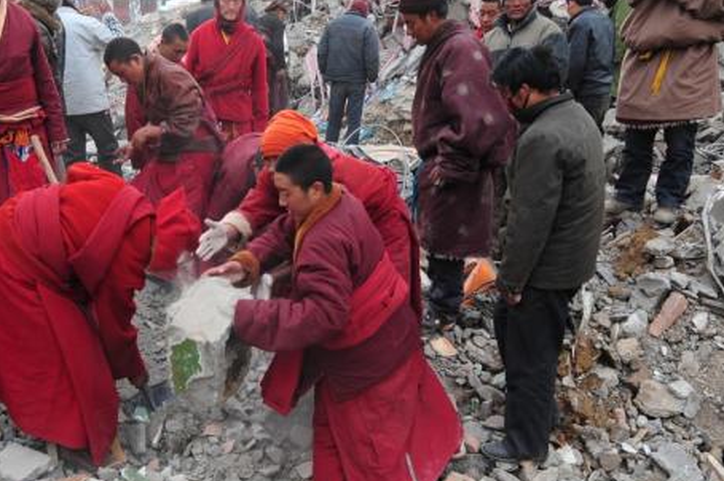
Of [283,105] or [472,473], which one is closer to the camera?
[472,473]

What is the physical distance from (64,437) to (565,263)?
2211 millimetres

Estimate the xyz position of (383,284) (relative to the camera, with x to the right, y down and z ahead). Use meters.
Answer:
(0.08, 0.17, 2.93)

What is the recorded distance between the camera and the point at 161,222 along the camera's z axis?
3047 millimetres

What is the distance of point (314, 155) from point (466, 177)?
4.54 ft

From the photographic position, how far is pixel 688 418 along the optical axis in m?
3.77

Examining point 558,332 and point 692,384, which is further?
point 692,384

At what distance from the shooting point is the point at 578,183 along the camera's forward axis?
3.11 metres

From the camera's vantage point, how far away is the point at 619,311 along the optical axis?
13.9 feet

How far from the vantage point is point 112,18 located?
15752 millimetres

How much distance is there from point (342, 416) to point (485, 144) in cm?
160

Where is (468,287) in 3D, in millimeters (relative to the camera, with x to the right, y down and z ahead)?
(656, 303, 4791)

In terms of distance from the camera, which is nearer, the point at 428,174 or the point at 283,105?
the point at 428,174

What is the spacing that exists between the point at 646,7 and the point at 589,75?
529 mm

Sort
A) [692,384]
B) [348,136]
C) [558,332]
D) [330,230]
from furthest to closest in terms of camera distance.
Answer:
[348,136] > [692,384] > [558,332] > [330,230]

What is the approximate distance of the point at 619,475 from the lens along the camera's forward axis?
3.50 meters

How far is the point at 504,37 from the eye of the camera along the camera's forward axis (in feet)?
16.1

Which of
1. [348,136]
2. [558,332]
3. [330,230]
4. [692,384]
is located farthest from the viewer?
[348,136]

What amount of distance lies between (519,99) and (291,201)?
3.54 ft

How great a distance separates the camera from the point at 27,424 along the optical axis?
302 centimetres

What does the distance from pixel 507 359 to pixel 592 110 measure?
7.38 ft

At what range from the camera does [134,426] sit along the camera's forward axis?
3.39 m

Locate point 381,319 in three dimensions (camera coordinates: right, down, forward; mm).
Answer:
(71, 309, 2915)
